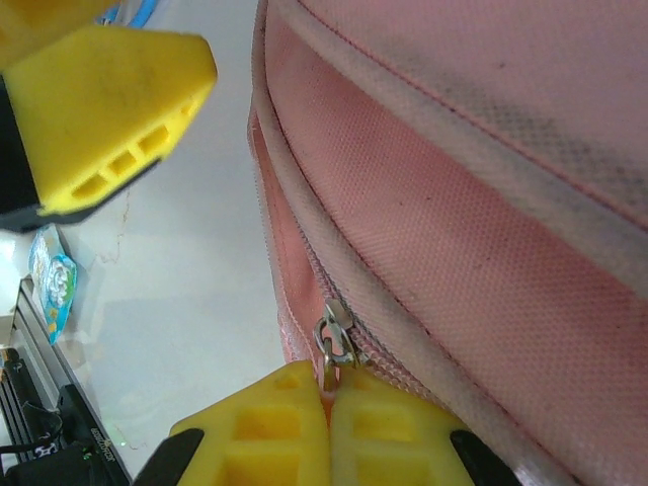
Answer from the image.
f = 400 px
Compare the depth of the surface at (481, 442) and the surface at (351, 348). Which is farther?
=> surface at (351, 348)
how far apart the surface at (175, 394) and the surface at (481, 442)
Report lengths in cm. Leave out the unit.
=> 28.3
Is the surface at (214, 247) nearer than 20 centimeters to the camera or not?
=> no
